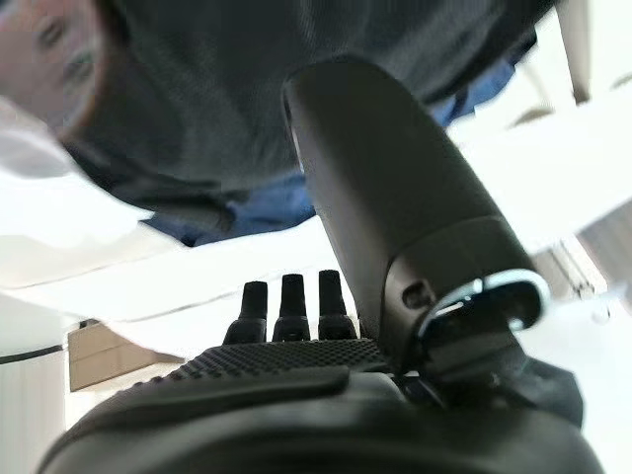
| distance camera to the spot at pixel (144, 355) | 112.9 cm |
